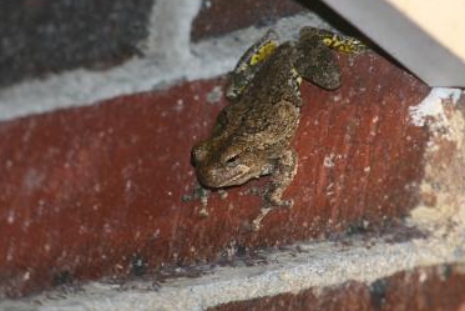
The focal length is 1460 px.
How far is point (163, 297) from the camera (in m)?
0.389
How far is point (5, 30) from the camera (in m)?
0.454
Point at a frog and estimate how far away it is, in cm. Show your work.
Position in the image: (268, 111)
Opposite edges: (223, 186), (318, 29)
Size in pixels = sqrt((318 - 223)^2 + (186 - 29)^2) = 184 px
True size ≈ 5.4 cm
Distance from the camera = focal length * true size / size in pixels = 1460 * 5.4 / 184 = 42.8 cm
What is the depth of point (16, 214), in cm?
43.2
